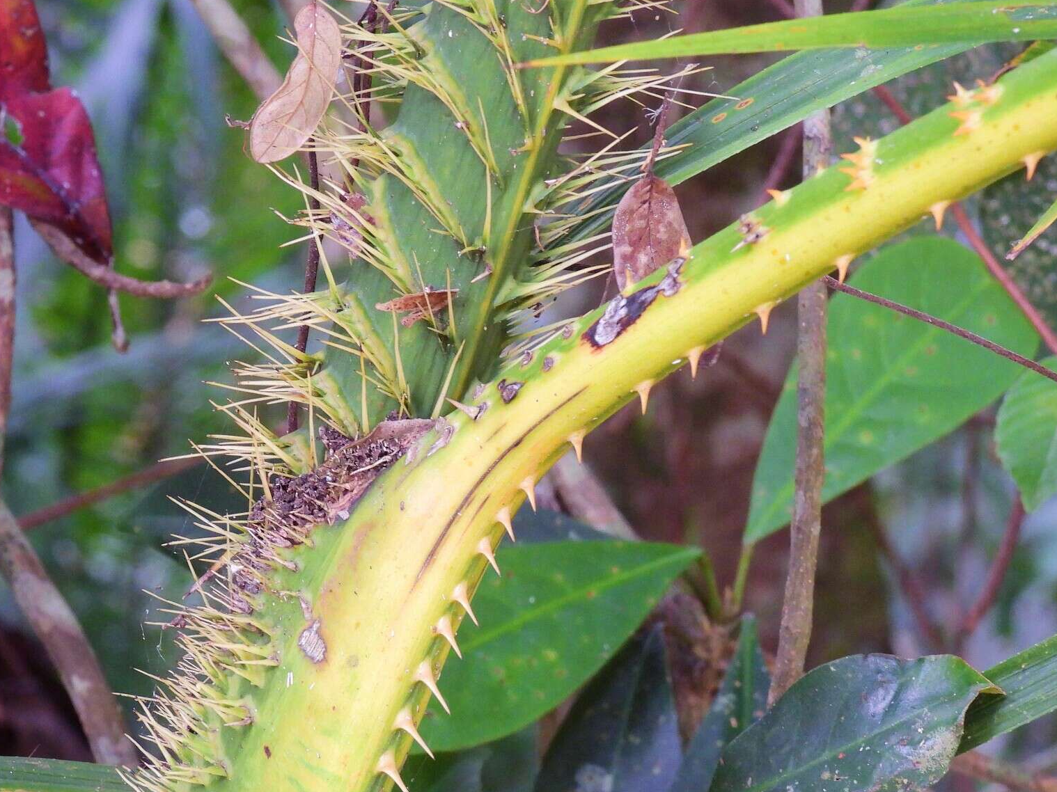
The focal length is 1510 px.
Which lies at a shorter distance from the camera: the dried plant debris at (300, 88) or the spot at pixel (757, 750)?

The dried plant debris at (300, 88) is closer.

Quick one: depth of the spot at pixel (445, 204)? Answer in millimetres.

Depth: 348 millimetres.

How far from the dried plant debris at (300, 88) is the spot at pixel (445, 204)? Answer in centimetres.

Roughly 5.3 centimetres in a straight line.

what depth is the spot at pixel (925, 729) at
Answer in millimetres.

399 millimetres.

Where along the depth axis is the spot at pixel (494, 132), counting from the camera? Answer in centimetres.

The depth is 34.6 centimetres.

